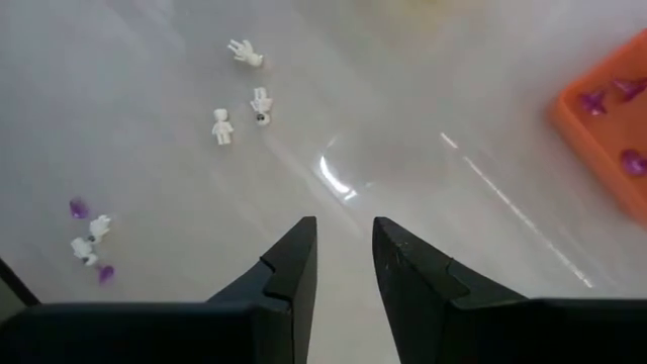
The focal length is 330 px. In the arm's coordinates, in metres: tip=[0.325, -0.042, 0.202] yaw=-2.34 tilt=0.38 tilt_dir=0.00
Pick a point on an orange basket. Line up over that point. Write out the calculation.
Orange basket: pixel (601, 107)
Going straight down, the gripper lands at: (390, 182)
Error right in the image ~ 0.164 m
Error up in the image ~ 0.065 m
Image right, in the arm's axes = (cos(yaw), sin(yaw)) = (cos(-2.34), sin(-2.34)) = (-0.696, -0.718)
Image up, in the arm's axes = (-sin(yaw), cos(yaw)) = (0.718, -0.696)
Move = error right * image right + error up * image up = 0.164 * (-0.696, -0.718) + 0.065 * (0.718, -0.696) = (-0.067, -0.163) m
Goal = tip + move = (0.325, -0.042) + (-0.067, -0.163) = (0.258, -0.205) m
Length of the move = sqrt((-0.067)**2 + (-0.163)**2) = 0.176 m
Lined up to begin with (within 0.02 m)? 0.176 >= 0.02, so no
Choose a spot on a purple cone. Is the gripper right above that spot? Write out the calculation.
Purple cone: pixel (634, 163)
Going straight down, the gripper lands at: (390, 182)
Error right in the image ~ 0.192 m
Error up in the image ~ 0.020 m
Image right, in the arm's axes = (cos(yaw), sin(yaw)) = (cos(-2.34), sin(-2.34)) = (-0.696, -0.718)
Image up, in the arm's axes = (-sin(yaw), cos(yaw)) = (0.718, -0.696)
Move = error right * image right + error up * image up = 0.192 * (-0.696, -0.718) + 0.020 * (0.718, -0.696) = (-0.119, -0.152) m
Goal = tip + move = (0.325, -0.042) + (-0.119, -0.152) = (0.206, -0.194) m
Length of the move = sqrt((-0.119)**2 + (-0.152)**2) = 0.193 m
Lined up (within 0.02 m)? 0.193 >= 0.02, so no
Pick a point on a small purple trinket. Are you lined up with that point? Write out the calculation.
Small purple trinket: pixel (79, 210)
Going straight down, the gripper lands at: (390, 182)
Error right in the image ~ -0.351 m
Error up in the image ~ -0.042 m
Image right, in the arm's axes = (cos(yaw), sin(yaw)) = (cos(-2.34), sin(-2.34)) = (-0.696, -0.718)
Image up, in the arm's axes = (-sin(yaw), cos(yaw)) = (0.718, -0.696)
Move = error right * image right + error up * image up = -0.351 * (-0.696, -0.718) + (-0.042) * (0.718, -0.696) = (0.214, 0.281) m
Goal = tip + move = (0.325, -0.042) + (0.214, 0.281) = (0.539, 0.239) m
Length of the move = sqrt(0.214**2 + 0.281**2) = 0.353 m
Lined up (within 0.02 m)? 0.353 >= 0.02, so no
